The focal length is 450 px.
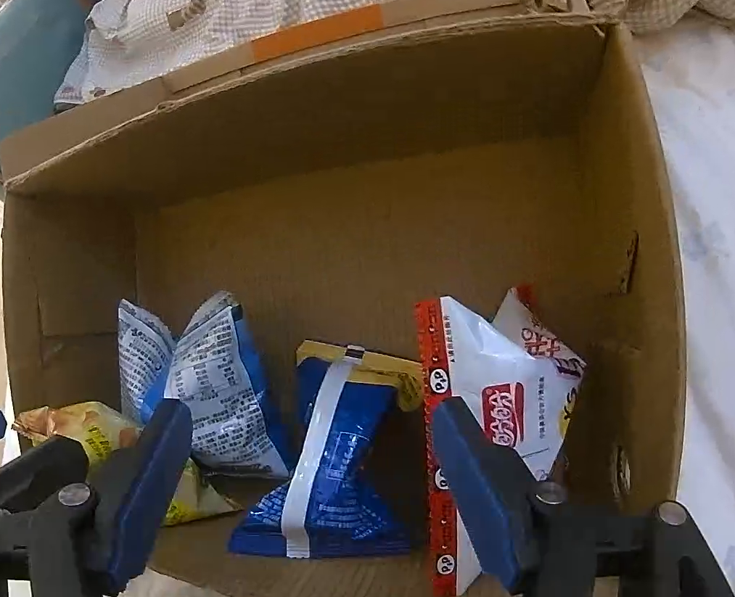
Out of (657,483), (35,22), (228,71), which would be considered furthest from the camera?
(35,22)

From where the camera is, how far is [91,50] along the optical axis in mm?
514

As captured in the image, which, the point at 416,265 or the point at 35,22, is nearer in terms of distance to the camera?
the point at 416,265

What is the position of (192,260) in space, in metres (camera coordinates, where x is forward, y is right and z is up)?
(0.250, -0.103, 0.022)

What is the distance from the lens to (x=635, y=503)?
12.4 cm

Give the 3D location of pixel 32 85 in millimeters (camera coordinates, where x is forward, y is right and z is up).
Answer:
(443, -460, 302)

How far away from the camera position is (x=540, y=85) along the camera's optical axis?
0.141m

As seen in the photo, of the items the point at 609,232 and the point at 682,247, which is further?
the point at 682,247

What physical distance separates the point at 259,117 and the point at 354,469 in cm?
13.8

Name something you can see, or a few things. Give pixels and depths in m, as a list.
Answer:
- blue snack bag (336, 461): 0.162 m
- pale blue-and-white bag (199, 381): 0.194 m
- red-and-white bag (487, 389): 0.131 m

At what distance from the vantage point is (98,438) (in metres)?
0.155

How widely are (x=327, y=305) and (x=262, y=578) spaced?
0.134 metres

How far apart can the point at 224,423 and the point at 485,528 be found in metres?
0.157

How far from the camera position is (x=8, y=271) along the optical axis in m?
0.172

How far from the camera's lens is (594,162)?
0.521 ft

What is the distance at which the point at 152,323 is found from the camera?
0.218 meters

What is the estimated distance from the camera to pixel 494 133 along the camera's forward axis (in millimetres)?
191

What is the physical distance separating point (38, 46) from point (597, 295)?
74.3 centimetres
